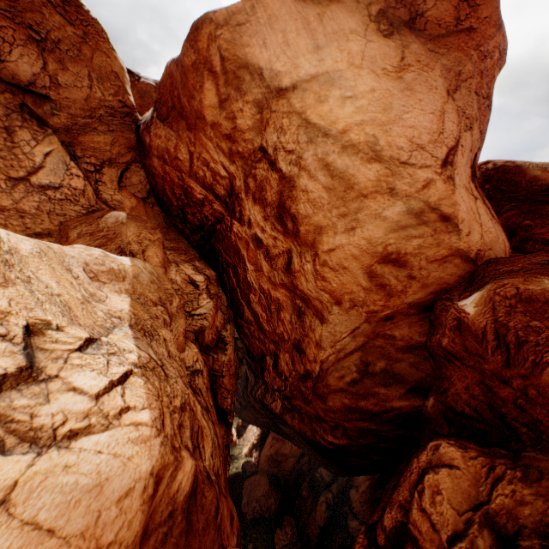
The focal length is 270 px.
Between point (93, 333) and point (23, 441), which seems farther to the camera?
point (93, 333)

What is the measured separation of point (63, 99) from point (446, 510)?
79.0 feet

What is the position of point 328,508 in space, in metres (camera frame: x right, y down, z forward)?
(4.16, 18.14, 21.30)

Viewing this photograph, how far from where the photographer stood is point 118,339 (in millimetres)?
6379

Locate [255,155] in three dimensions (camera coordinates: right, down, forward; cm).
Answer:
(-86, -528, 1220)

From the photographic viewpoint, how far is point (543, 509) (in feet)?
24.0

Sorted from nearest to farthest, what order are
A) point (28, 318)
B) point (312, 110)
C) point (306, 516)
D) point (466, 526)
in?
point (28, 318) → point (466, 526) → point (312, 110) → point (306, 516)

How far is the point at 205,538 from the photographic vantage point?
5734 mm

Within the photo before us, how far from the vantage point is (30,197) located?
38.4 feet

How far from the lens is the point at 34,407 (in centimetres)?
431

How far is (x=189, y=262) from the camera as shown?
1547cm

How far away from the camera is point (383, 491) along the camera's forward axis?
512 inches

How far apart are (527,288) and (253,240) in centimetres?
1049

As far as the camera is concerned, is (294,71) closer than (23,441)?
No

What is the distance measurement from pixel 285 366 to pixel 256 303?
3.66 m

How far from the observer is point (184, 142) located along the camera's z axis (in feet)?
47.8

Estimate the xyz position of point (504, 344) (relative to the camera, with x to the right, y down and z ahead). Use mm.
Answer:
(7748, 2352, 9234)

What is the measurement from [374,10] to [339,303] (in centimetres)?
1227

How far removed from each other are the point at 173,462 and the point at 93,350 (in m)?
2.73

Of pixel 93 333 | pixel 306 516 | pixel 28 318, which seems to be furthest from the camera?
pixel 306 516

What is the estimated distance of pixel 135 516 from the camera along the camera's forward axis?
4.38 metres

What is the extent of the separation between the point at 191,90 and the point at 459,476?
1763 cm

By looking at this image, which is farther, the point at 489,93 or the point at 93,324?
the point at 489,93
